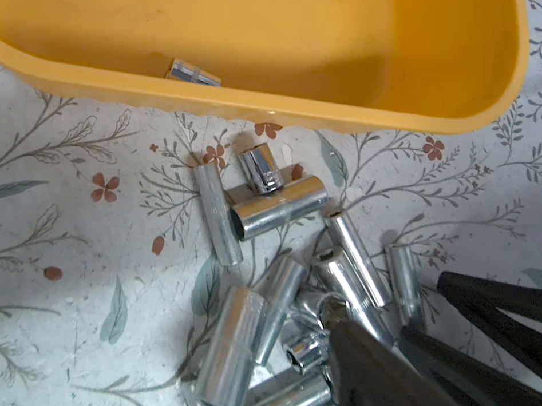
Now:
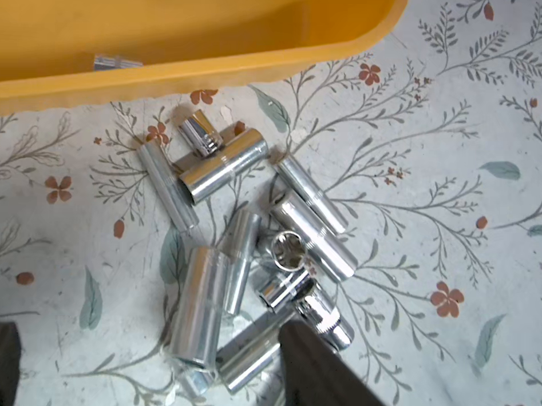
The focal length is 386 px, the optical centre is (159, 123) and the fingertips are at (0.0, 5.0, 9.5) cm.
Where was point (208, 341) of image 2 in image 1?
[236, 389]
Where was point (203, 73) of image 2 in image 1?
[280, 110]
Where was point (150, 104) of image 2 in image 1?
[213, 123]
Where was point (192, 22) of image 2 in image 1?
[270, 49]
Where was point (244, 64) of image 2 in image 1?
[324, 112]
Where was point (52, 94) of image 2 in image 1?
[126, 91]
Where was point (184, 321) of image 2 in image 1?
[215, 362]
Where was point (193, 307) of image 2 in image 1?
[227, 349]
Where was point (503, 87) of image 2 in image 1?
out of view
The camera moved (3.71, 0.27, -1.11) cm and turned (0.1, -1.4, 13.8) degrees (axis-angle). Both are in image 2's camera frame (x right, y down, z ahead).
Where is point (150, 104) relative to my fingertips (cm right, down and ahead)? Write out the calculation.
Match in image 1: (213, 123)
Lens distortion: small
With the camera's turn undone = (213, 123) rotated by (-0.1, 1.4, -13.8) degrees = (221, 110)
Disparity in x = 221 - 150 = 71 px
Pixels from centre = 221 - 159 = 62 px
Depth = (focal length * move right - pixels from centre * move ahead) / disparity = (386 * 3.71 - 62 * (-1.11)) / 71 = (1432.06 - (-68.82)) / 71 = 1500.88 / 71 = 21.1 cm
Right of the camera = (x - centre x) * depth / focal length = (150 - 159) * 21.1 / 386 = -0.5 cm
Down from the camera = (y - centre y) * depth / focal length = (104 - 123) * 21.1 / 386 = -1.0 cm
Offset = (right, down, depth) - fingertips = (-0.5, -1.0, 21.1) - (0.0, 5.0, 9.5) = (-0.5, -6.0, 11.6) cm
Between the fingers? no
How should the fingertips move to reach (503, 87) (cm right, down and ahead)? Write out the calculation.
Match in image 1: out of view, so can't triangulate
Depth ≈ 23.8 cm
Right of the camera ≈ 21.4 cm
Down from the camera ≈ -2.1 cm
Offset = (right, down, depth) - fingertips = (21.4, -2.1, 23.8) - (0.0, 5.0, 9.5) = (21.4, -7.1, 14.3) cm
Between the fingers? no
